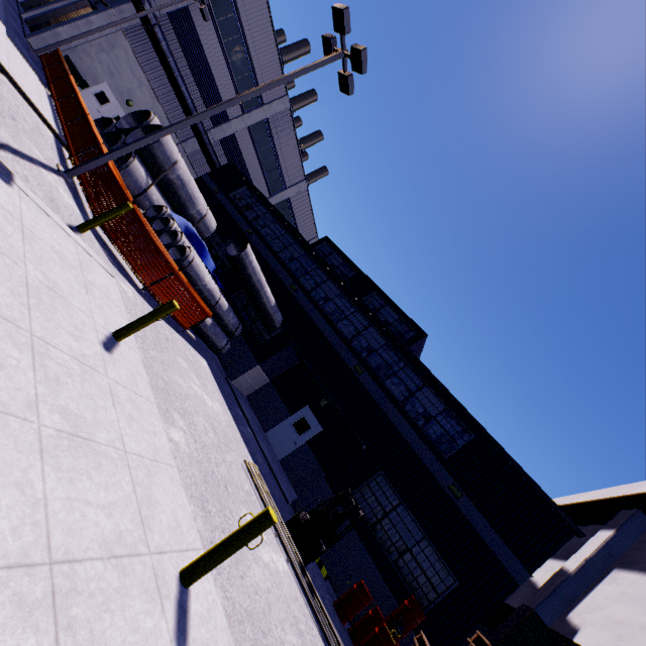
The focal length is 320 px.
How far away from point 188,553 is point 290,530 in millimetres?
5846

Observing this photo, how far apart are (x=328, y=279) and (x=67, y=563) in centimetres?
1645

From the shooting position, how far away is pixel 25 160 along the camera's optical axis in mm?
7219

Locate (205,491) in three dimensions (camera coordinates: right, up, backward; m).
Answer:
(-2.18, -3.12, -6.00)

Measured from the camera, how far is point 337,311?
1694 centimetres

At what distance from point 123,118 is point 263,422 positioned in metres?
16.9

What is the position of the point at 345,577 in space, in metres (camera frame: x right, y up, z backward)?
(0.76, -8.56, -10.84)

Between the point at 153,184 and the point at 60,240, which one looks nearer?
the point at 60,240

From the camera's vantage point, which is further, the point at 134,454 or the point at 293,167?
the point at 293,167

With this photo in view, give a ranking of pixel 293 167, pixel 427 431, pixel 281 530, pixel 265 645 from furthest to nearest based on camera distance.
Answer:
pixel 293 167
pixel 427 431
pixel 281 530
pixel 265 645

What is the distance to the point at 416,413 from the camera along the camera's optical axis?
13.5 metres

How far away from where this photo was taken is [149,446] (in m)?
4.73

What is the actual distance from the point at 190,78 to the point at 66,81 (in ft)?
34.6

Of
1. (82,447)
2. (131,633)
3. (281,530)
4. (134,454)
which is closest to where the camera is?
(131,633)

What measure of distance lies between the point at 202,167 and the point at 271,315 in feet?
64.4

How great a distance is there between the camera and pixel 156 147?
14625 mm

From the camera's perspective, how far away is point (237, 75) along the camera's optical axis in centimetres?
2506

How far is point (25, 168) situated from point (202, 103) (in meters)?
22.8

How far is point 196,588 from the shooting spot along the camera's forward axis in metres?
3.83

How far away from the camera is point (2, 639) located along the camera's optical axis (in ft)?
6.21

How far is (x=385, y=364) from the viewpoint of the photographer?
14.9 m

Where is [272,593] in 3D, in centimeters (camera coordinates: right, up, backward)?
(-97, -513, -614)

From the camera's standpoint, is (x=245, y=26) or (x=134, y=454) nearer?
(x=134, y=454)
